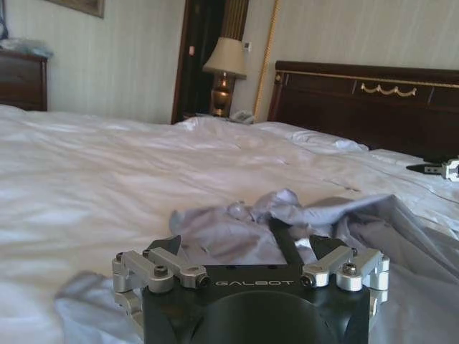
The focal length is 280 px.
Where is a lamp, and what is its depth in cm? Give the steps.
Pixel: (225, 62)
Edge pixels: (221, 37), (228, 113)
Size in the image = sqrt((228 - 221)**2 + (113 - 37)**2) = 76 px
Real size ~ 72.8 cm
Distance from the camera = focal length * real size / size in the image = 280 * 72.8 / 76 = 268.2 cm
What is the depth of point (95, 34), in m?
3.067
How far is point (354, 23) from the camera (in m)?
2.035
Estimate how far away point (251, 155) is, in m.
1.163
